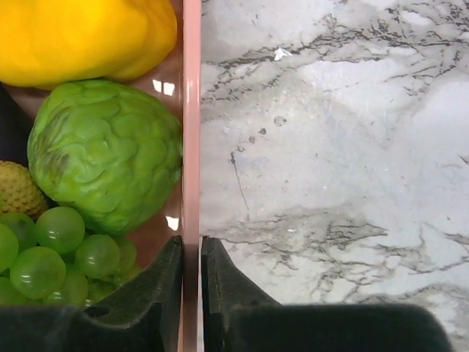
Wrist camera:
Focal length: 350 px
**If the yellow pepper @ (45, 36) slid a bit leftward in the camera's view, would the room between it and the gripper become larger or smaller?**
larger

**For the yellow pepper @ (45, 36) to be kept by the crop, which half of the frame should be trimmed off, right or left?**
right

